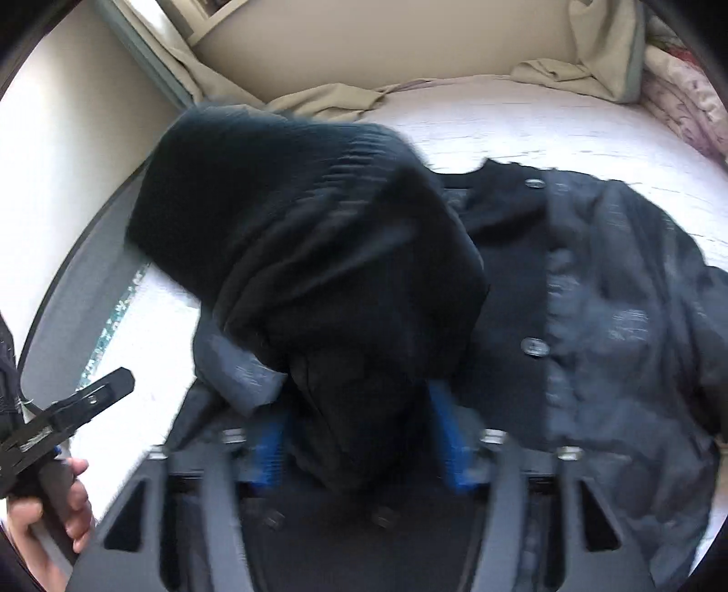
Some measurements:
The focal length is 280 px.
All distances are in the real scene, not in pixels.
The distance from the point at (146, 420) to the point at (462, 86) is 89.9 centimeters.
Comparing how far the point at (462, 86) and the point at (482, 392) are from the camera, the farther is the point at (462, 86).
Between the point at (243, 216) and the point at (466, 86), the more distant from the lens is the point at (466, 86).
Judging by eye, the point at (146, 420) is 29.0 centimeters from the camera.
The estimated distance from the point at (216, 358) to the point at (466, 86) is 73.4 centimeters.
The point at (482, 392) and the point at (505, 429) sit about 2.9 centimeters from each other.
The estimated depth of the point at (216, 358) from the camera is 21.5 centimeters.
